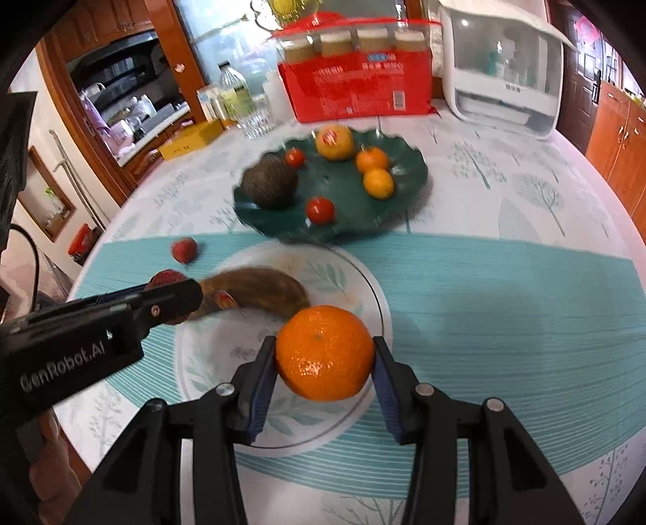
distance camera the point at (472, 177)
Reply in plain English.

Roughly 265 mm.

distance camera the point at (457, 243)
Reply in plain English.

Roughly 215 mm.

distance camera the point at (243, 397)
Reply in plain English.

Roughly 75 mm.

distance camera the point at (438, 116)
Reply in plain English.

Roughly 390 mm.

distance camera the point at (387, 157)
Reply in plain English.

Roughly 265 mm.

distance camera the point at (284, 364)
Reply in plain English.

Roughly 103 mm.

